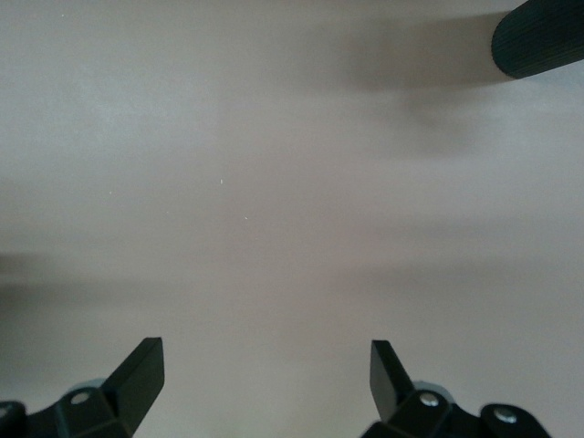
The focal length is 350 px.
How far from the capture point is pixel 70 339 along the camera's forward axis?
1.932 feet

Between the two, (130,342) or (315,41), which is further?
(130,342)

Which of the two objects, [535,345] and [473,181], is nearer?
[473,181]

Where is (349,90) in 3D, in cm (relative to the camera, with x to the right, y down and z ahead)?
(8.1, -19.1, 51.9)

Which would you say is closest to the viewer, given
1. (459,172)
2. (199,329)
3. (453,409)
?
(453,409)

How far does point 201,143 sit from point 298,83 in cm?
17.0

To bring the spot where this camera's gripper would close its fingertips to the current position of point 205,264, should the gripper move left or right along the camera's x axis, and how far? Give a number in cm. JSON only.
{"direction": "left", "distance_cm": 13.1}

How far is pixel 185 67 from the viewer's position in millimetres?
508

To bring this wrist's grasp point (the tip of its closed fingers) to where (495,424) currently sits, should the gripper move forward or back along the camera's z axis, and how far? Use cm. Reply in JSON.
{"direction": "back", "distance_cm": 7.1}

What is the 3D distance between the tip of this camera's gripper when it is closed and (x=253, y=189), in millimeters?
399

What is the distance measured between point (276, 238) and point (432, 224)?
0.814ft

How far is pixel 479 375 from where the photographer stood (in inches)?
24.29

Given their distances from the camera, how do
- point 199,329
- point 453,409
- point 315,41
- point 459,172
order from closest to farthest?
point 453,409, point 315,41, point 459,172, point 199,329

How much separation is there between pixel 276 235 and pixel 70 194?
1.066ft

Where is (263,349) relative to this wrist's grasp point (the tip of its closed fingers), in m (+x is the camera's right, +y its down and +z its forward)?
(-0.042, 0.161, 0.436)

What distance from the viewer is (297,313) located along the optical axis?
1.926 feet

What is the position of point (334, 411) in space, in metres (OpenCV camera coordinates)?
(0.072, 0.341, 0.627)

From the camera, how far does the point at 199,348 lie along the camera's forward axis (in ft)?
1.96

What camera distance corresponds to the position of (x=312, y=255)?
567 mm

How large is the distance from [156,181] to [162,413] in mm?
413

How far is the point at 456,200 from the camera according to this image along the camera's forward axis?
55.4 cm

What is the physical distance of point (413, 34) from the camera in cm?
50.6

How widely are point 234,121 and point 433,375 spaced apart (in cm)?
54.4

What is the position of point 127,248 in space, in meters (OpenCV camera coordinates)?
(-0.266, 0.045, 0.559)

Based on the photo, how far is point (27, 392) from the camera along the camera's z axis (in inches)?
23.91

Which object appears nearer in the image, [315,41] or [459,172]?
[315,41]

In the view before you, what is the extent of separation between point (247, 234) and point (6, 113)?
396mm
